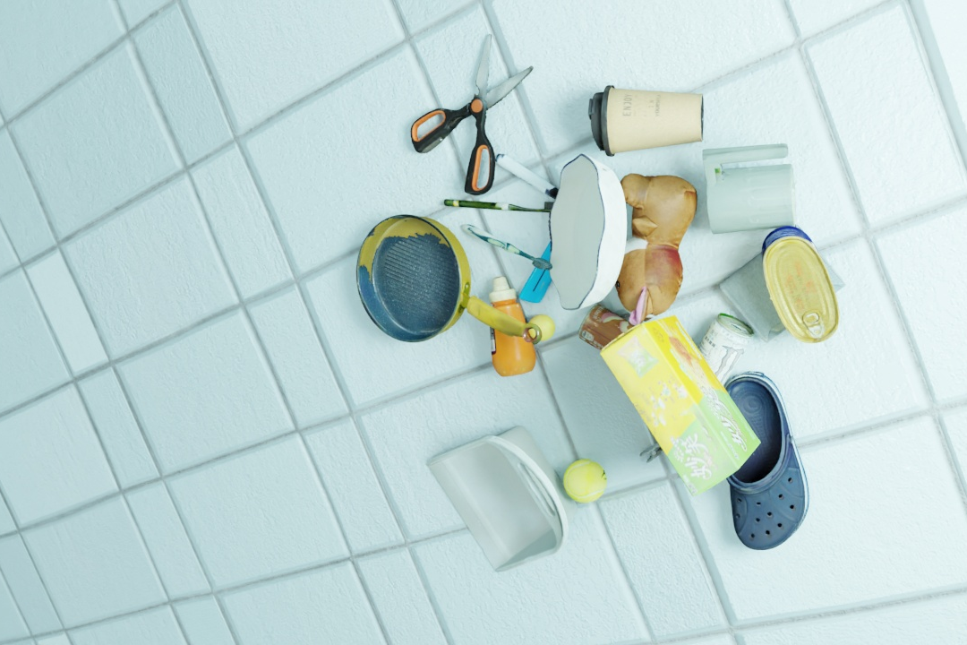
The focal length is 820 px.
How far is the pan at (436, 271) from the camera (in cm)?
122.7
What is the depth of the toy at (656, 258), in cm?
108.3
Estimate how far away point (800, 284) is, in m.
1.000
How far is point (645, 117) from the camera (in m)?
1.028
